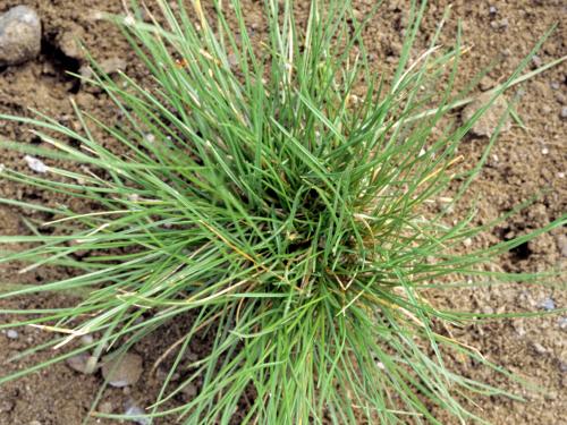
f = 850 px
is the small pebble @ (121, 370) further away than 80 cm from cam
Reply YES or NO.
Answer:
NO
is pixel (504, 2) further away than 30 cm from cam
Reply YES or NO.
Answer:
YES
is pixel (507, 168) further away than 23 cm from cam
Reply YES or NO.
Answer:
YES
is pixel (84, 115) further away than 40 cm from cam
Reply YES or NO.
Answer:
YES
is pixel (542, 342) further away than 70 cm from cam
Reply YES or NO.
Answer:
NO
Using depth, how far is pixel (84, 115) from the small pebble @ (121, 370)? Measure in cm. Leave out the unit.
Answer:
16.4
